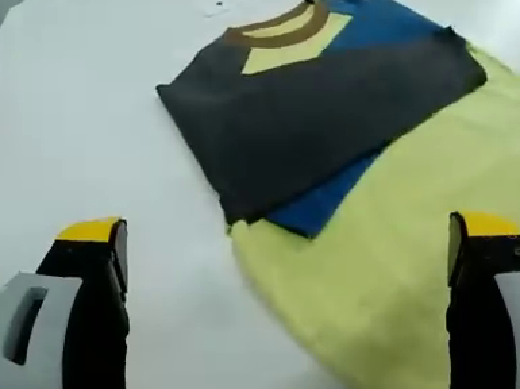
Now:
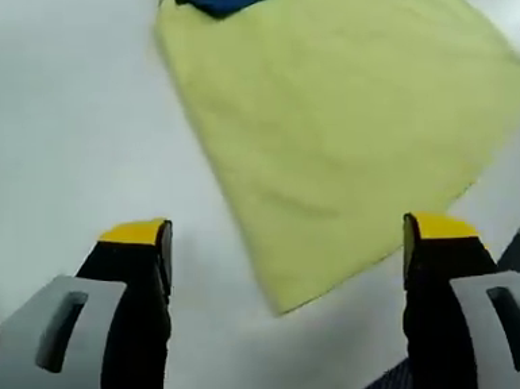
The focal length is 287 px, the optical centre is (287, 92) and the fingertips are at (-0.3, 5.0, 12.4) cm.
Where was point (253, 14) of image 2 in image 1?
[346, 215]
